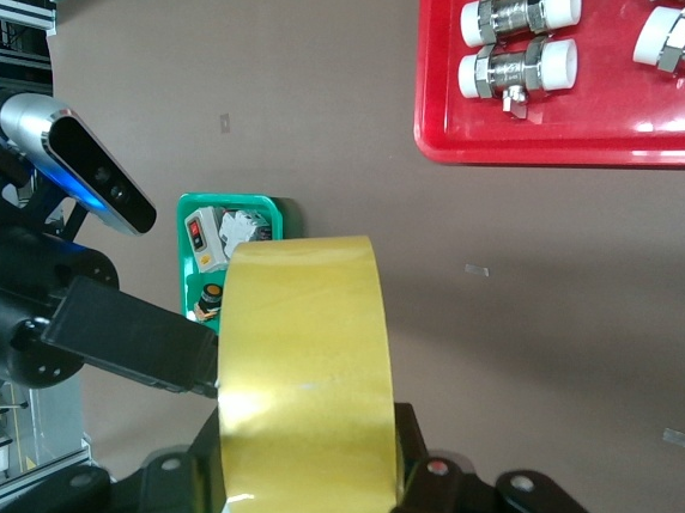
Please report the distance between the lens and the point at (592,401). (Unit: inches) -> 17.9 in, roughly.
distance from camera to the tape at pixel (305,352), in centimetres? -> The camera is 13.9 cm from the tape at pixel (305,352).
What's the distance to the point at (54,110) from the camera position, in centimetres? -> 22.0 cm, roughly.
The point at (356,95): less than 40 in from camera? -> yes
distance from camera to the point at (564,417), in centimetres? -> Depth: 47.5 cm.
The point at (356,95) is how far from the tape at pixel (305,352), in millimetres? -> Close to 507 mm.
